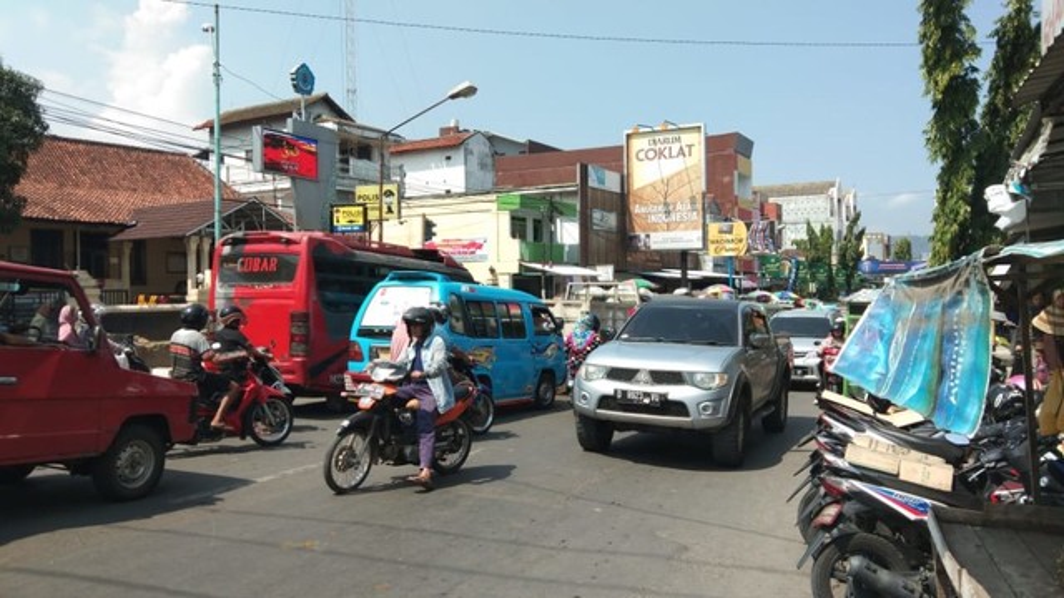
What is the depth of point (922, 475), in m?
4.828
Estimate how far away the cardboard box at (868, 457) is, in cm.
494.5
